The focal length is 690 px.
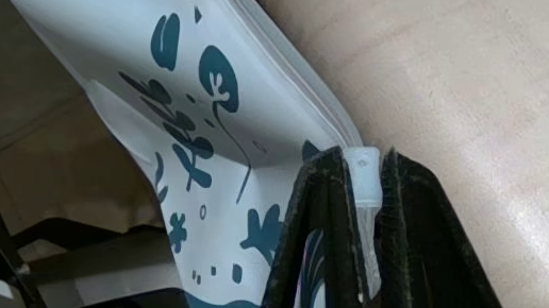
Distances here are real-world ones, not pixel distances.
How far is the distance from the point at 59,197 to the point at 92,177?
65mm

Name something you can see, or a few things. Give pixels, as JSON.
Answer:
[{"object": "bag", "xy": [122, 2]}]

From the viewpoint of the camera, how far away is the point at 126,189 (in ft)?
3.797

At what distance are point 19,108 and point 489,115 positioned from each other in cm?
110.8

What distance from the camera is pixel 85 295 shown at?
2.687 feet

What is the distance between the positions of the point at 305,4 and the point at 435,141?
0.094 metres

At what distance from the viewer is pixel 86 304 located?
815mm

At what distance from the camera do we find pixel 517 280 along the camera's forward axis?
267mm

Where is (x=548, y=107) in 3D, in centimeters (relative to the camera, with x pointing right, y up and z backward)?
(11.6, 2.0, -28.6)

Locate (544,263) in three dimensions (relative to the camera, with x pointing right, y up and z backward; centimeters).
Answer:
(10.7, -4.4, -26.4)

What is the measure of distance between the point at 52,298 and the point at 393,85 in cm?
64.0

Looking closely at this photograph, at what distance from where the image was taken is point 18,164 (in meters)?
1.211

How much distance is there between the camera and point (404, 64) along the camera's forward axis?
304 millimetres

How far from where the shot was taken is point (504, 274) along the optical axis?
0.269 meters

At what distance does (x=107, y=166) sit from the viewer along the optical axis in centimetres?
117.8
